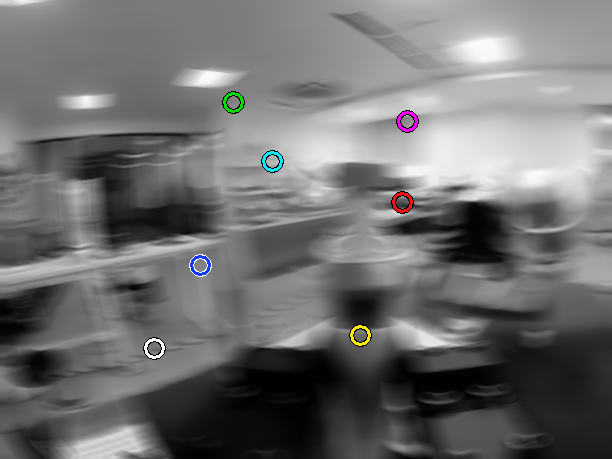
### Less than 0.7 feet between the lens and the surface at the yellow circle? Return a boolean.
True

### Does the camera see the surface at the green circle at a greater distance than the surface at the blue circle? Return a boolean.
True

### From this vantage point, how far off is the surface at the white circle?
5.8 feet

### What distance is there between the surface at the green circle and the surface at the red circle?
12.7 feet

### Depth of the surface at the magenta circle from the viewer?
18.2 feet

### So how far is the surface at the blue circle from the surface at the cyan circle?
7.8 feet

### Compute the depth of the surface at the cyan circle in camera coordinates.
17.2 feet

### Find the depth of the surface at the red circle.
18.3 feet

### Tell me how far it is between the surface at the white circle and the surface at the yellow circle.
7.3 feet

